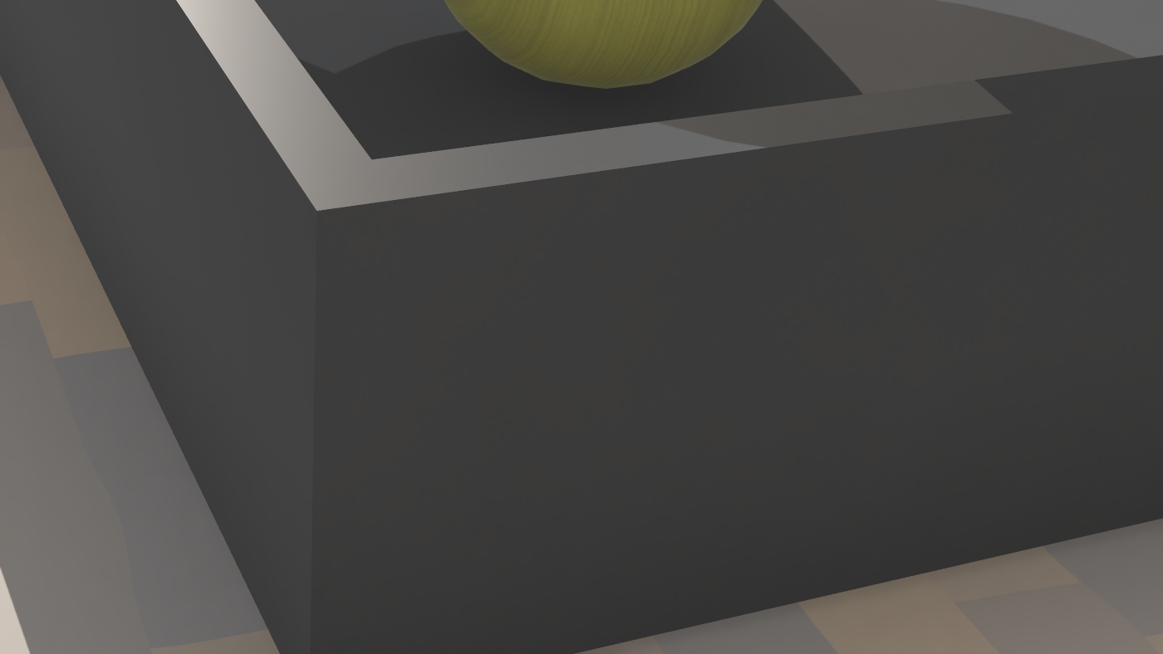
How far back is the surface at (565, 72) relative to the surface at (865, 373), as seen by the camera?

Around 12.8 centimeters

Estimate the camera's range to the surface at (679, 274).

Around 27.6 centimeters

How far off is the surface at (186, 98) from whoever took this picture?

Around 29.8 centimeters

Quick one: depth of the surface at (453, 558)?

Around 28.5 centimeters

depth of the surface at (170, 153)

Around 31.2 centimeters

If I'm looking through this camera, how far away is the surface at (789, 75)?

Around 46.0 centimeters

